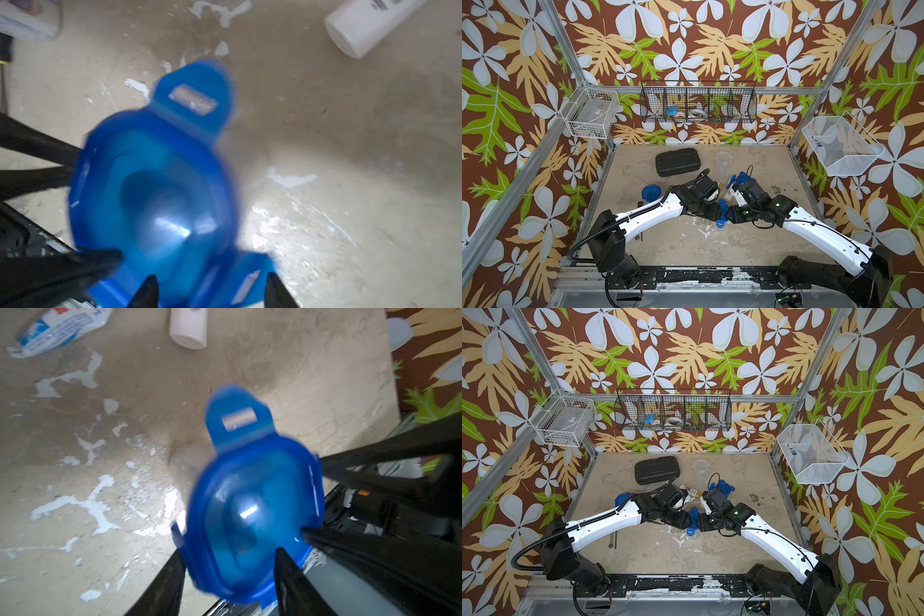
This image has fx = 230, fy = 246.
[request] distance left right from fingers to the screwdriver at pixel (2, 54)?
[reply] left by 11.8 inches
[request] What distance is the screwdriver at pixel (2, 54) from the camera at?
[reply] about 13.1 inches
